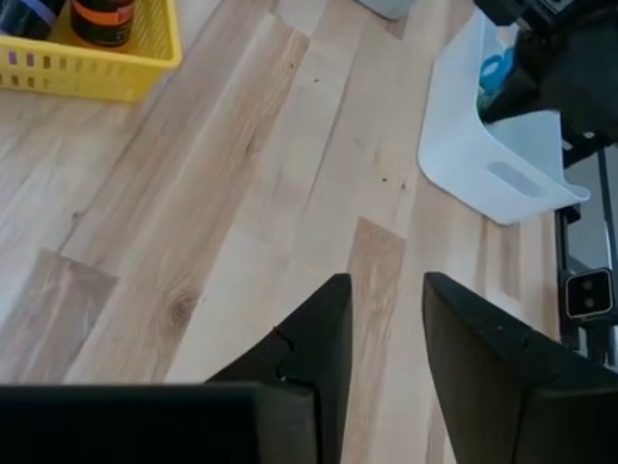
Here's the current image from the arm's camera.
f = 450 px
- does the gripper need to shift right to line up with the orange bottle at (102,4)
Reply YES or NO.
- NO
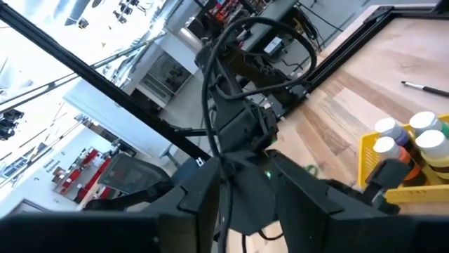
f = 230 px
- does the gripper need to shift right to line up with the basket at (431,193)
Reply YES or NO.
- YES
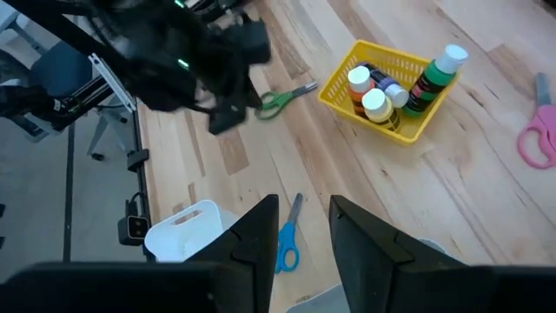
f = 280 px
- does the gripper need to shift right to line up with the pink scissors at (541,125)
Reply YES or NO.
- YES
